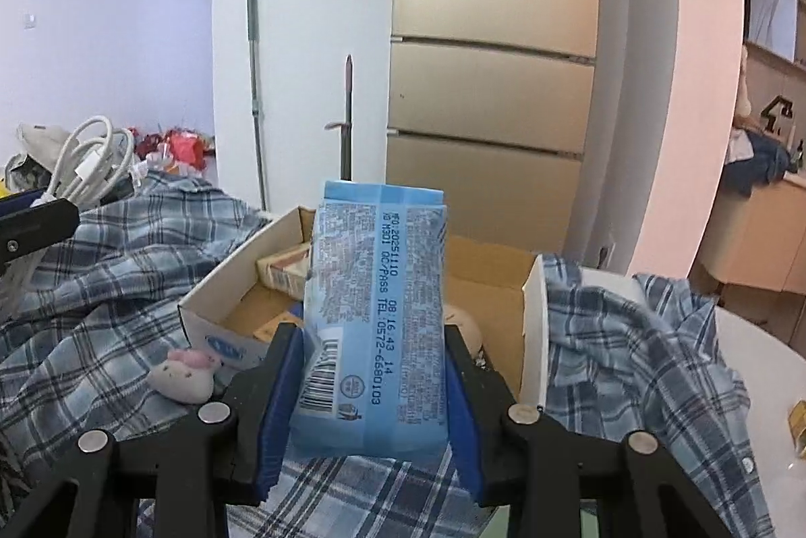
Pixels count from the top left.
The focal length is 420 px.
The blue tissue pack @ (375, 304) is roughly 3.7 cm across.
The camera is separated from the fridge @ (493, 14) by 87.2 cm.
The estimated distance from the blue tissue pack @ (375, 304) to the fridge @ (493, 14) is 98.4 cm.
